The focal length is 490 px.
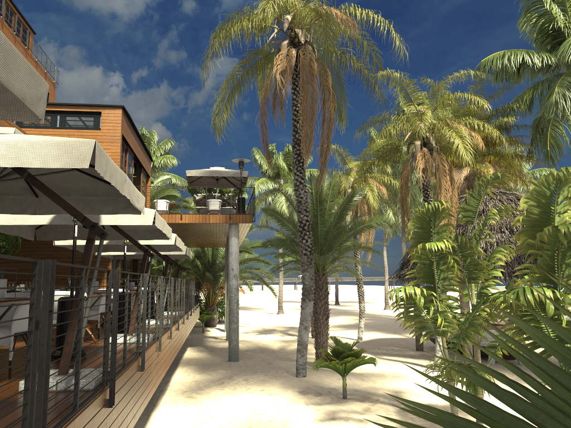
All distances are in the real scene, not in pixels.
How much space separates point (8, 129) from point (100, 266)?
42.8 feet

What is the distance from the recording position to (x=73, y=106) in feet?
56.5

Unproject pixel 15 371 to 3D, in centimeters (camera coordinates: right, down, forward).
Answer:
(-275, 170, 503)

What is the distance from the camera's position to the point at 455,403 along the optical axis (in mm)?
952

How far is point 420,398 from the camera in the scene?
11345 mm

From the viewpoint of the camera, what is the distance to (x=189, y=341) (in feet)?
72.7

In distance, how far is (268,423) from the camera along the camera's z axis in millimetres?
9275

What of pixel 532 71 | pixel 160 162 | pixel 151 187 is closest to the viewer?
pixel 532 71

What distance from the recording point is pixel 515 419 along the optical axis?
0.84 meters

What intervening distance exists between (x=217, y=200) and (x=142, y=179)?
6832 mm

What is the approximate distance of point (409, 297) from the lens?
26.2ft

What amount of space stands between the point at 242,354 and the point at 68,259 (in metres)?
7.13

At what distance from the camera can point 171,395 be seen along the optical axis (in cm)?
1177

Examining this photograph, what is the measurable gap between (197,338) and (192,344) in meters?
2.62

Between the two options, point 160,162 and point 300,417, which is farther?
point 160,162

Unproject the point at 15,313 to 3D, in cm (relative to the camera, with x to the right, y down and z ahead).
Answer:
(-257, 104, 471)

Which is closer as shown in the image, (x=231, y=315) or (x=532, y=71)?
(x=231, y=315)

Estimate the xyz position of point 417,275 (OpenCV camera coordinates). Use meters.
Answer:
(2.18, 1.17, 8.18)

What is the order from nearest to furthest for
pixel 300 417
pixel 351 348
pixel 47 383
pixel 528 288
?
pixel 47 383, pixel 528 288, pixel 300 417, pixel 351 348

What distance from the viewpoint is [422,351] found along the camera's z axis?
768 inches

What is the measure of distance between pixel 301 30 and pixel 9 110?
1296 centimetres

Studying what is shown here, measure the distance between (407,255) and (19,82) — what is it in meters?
17.8

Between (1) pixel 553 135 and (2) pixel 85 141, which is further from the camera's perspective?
(1) pixel 553 135
